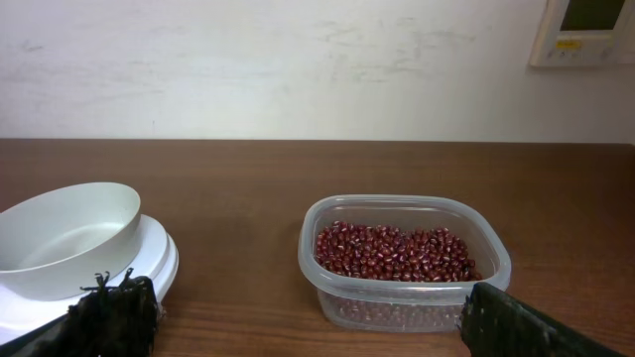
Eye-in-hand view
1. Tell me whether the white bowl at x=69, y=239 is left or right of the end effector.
left
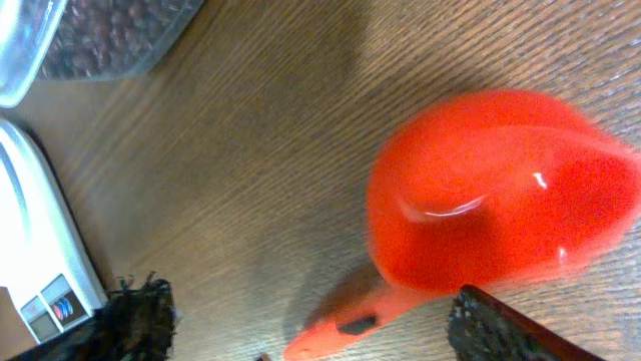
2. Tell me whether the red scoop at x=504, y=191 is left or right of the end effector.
right
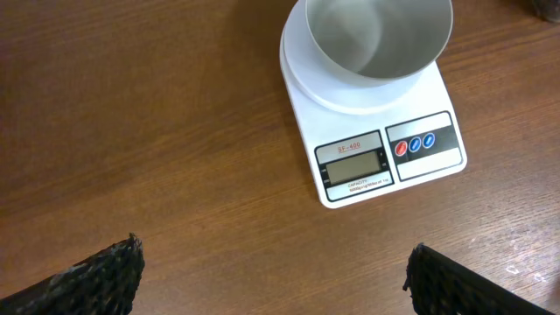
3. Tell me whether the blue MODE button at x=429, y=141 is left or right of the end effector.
right
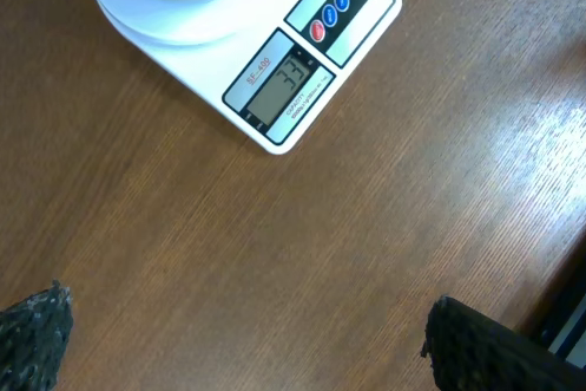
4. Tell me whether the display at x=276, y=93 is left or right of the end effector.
right
